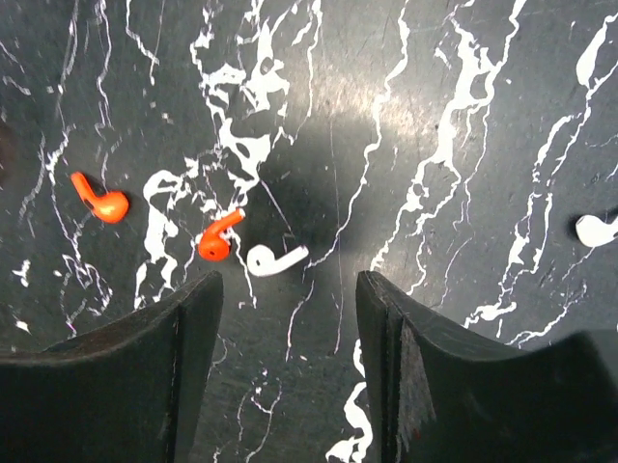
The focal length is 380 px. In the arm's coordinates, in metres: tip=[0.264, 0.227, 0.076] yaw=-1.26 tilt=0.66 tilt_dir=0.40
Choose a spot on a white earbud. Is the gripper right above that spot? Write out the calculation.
White earbud: pixel (262, 261)
Where the gripper would land: (299, 241)
Offset right in the image: about -0.019 m
Offset up in the image: about -0.010 m
Image right, in the arm's axes = (cos(yaw), sin(yaw)) = (cos(-1.26), sin(-1.26)) = (0.306, -0.952)
Image up, in the arm's axes = (-sin(yaw), cos(yaw)) = (0.952, 0.306)
Move = offset right * image right + offset up * image up = -0.019 * (0.306, -0.952) + (-0.010) * (0.952, 0.306) = (-0.015, 0.015) m
Goal = tip + move = (0.264, 0.227) + (-0.015, 0.015) = (0.249, 0.242) m
Distance to move = sqrt((-0.015)^2 + 0.015^2) = 0.021 m
Lined up (within 0.02 m)? 0.021 >= 0.02, so no
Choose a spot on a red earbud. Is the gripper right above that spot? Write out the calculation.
Red earbud: pixel (99, 204)
Where the gripper would land: (299, 241)
Offset right in the image: about -0.102 m
Offset up in the image: about 0.020 m
Image right, in the arm's axes = (cos(yaw), sin(yaw)) = (cos(-1.26), sin(-1.26)) = (0.306, -0.952)
Image up, in the arm's axes = (-sin(yaw), cos(yaw)) = (0.952, 0.306)
Move = offset right * image right + offset up * image up = -0.102 * (0.306, -0.952) + 0.020 * (0.952, 0.306) = (-0.012, 0.103) m
Goal = tip + move = (0.264, 0.227) + (-0.012, 0.103) = (0.252, 0.330) m
Distance to move = sqrt((-0.012)^2 + 0.103^2) = 0.104 m
Lined up (within 0.02 m)? 0.104 >= 0.02, so no
